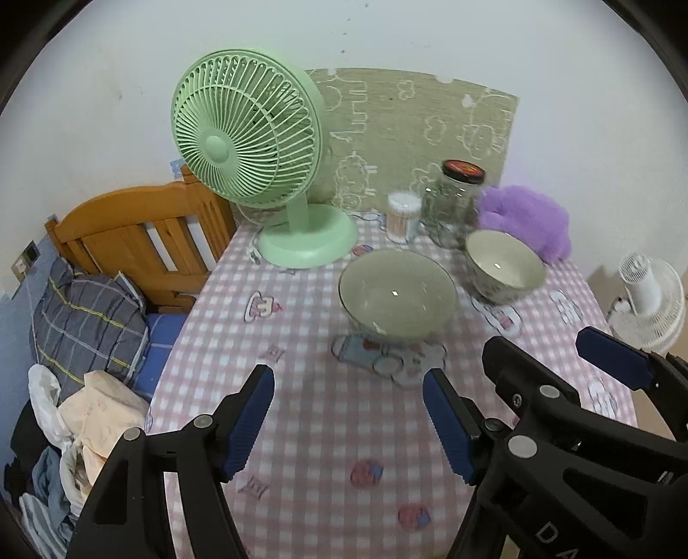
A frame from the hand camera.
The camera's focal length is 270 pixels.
Input: How far off is point (297, 189) from point (522, 130) in meters?
Output: about 0.416 meters
Input: Can you tell if point (545, 153) is closer to the camera than point (343, 471)?
Output: no
Input: Find a green desk fan and give the pixel.
Output: (258, 172)
Input: Where in the image do you see a wider pale green bowl, and how far from the camera (in meters)?
Output: (398, 295), 0.321 meters
Input: Find a red-black lid. Give the pixel, then the depth in meters.
Output: (464, 171), 0.328 meters
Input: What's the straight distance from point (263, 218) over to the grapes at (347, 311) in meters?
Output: I don't see any grapes in this image.
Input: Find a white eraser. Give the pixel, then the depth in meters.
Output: This image doesn't seem to have a white eraser in it.
Input: Can the camera see the purple plush right now?
Output: yes
